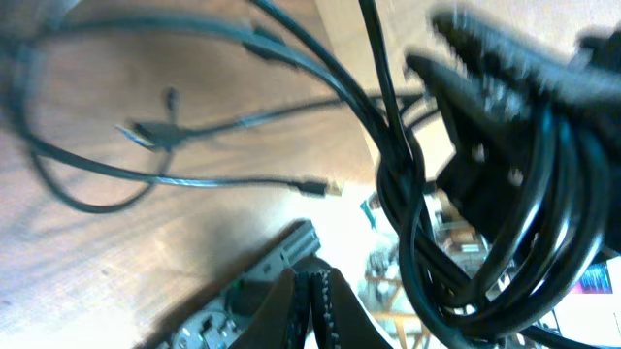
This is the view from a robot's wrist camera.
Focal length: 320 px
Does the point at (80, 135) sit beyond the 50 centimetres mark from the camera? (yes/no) no
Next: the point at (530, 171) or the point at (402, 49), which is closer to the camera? the point at (530, 171)
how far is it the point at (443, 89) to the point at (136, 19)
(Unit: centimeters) 44.3 centimetres
